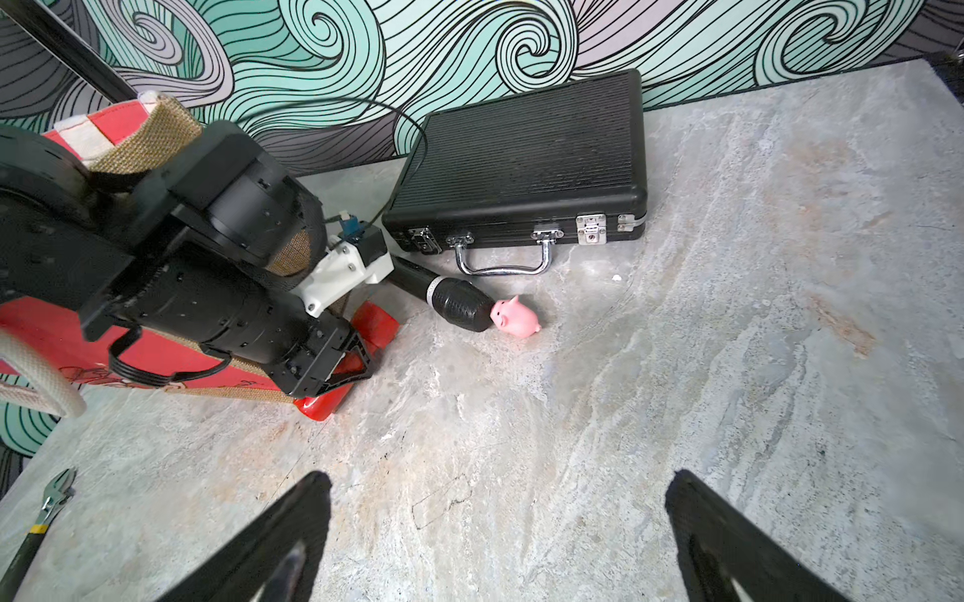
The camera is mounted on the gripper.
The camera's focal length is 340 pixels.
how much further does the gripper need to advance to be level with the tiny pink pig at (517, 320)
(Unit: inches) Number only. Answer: 9
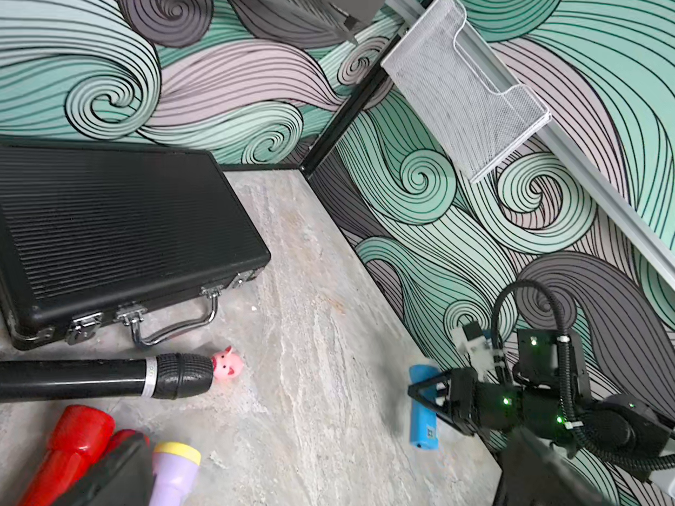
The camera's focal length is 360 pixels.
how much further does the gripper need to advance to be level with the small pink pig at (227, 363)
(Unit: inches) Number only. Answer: 10
